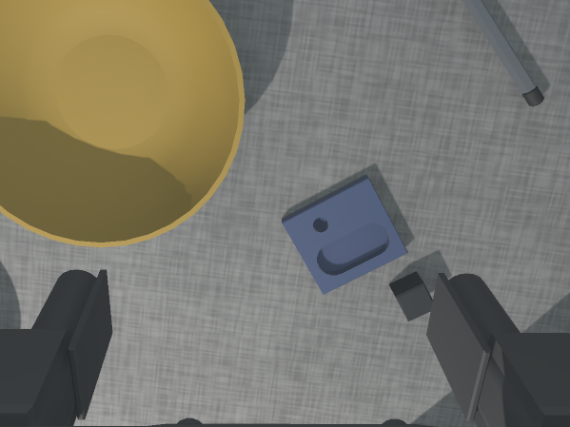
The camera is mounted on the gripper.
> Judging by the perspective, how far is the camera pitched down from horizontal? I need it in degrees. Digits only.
72
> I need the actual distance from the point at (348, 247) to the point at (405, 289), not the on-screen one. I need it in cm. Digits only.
4.4
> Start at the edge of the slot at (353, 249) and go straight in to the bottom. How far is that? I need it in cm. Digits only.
0.6
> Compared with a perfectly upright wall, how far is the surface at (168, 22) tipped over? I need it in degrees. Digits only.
47
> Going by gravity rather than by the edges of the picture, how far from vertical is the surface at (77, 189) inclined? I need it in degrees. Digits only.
45
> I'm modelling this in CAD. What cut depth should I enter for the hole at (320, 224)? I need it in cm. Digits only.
0.6
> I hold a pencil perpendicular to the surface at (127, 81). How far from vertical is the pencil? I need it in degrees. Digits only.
0
